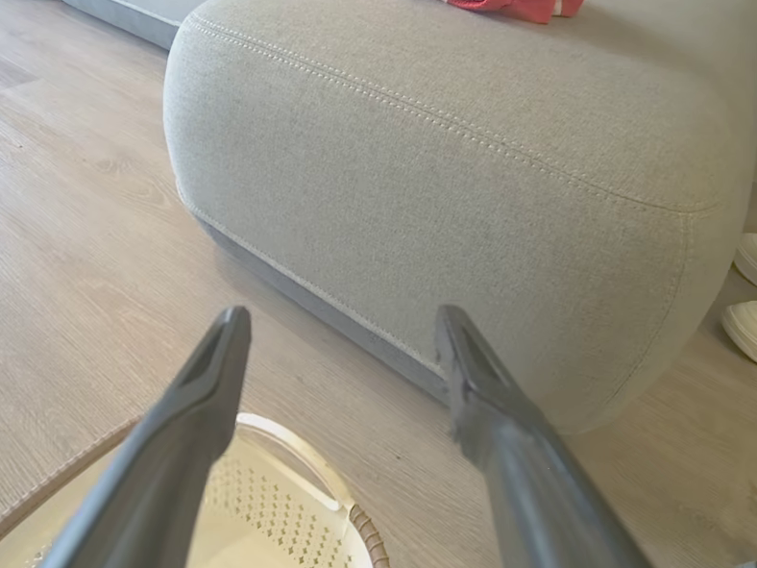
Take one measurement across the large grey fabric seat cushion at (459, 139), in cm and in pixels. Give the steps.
True size ≈ 52.4 cm
Opposite edges: (180, 33), (735, 244)
Size in pixels = √((735 − 180)² + (244 − 33)²) = 594 px
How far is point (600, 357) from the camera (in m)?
0.356
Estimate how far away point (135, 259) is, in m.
0.682
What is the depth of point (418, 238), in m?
0.392
